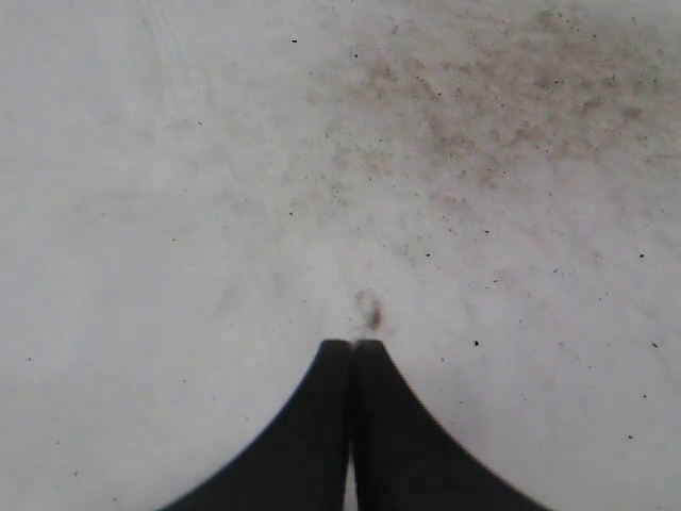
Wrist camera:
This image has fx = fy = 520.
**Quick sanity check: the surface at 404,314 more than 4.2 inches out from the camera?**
Yes

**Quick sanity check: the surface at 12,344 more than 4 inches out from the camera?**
Yes

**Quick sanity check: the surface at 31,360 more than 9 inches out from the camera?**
No

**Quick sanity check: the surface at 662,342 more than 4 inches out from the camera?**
Yes

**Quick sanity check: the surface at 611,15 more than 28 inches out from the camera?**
No

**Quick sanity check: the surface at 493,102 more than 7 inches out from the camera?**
Yes

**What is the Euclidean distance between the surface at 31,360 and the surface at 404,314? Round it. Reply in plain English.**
The actual distance between the surface at 31,360 and the surface at 404,314 is close to 5 inches.

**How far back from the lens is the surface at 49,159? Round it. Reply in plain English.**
The camera depth at the surface at 49,159 is 9 inches.

